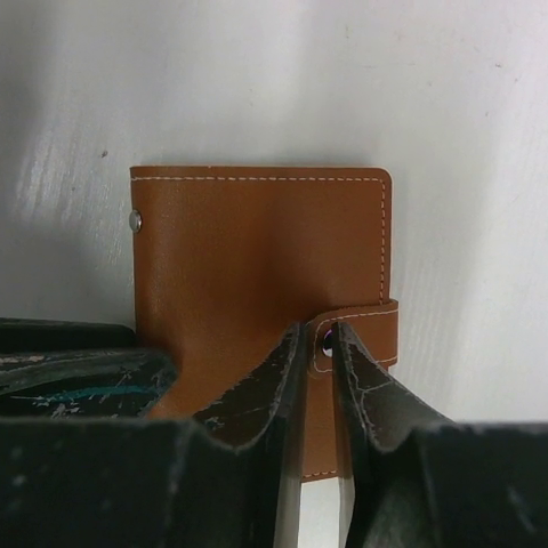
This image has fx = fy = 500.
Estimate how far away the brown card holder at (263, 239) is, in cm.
15.8
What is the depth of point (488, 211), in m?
0.18
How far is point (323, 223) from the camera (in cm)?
15.5
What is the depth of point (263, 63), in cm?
15.4
